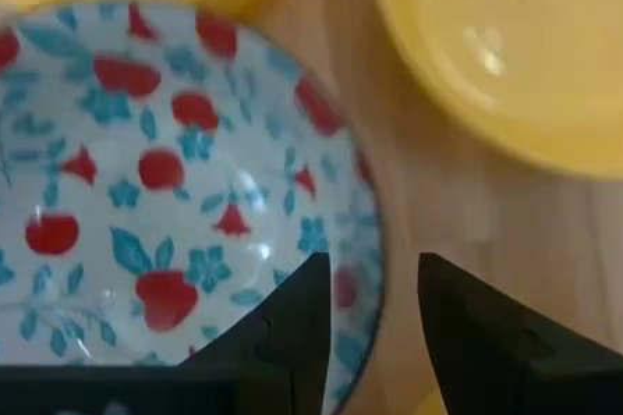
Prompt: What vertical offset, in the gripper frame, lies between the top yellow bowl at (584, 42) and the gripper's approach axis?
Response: Up 5.0 centimetres.

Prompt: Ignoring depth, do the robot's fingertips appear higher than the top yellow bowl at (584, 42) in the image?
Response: No.

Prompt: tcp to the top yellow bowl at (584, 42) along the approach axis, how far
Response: About 5.7 centimetres.

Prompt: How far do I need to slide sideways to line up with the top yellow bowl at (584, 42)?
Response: Right 7.1 centimetres.

